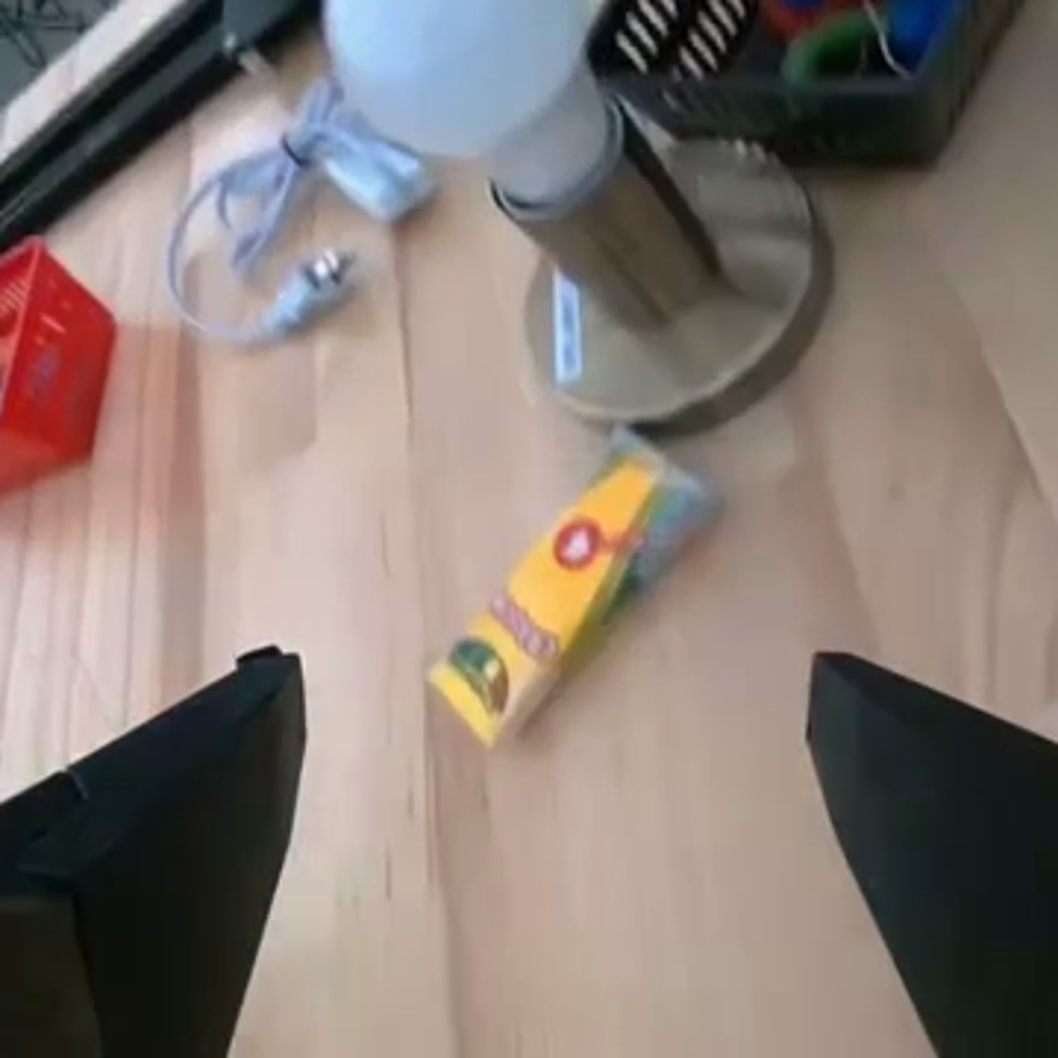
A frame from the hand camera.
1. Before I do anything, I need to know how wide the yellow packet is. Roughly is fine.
Approximately 0.03m.
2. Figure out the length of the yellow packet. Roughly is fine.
Approximately 0.09m.
